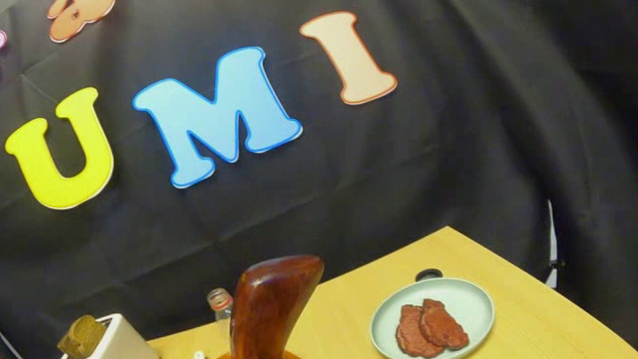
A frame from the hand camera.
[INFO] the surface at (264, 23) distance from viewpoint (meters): 0.708
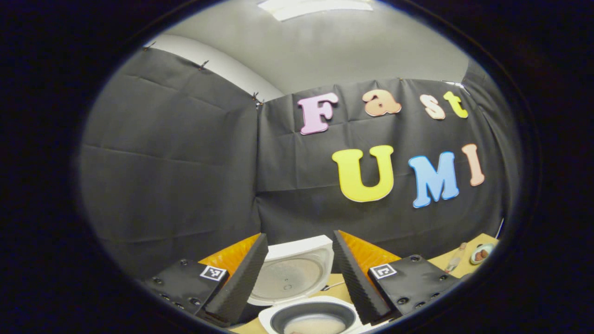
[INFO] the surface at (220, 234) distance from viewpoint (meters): 0.652
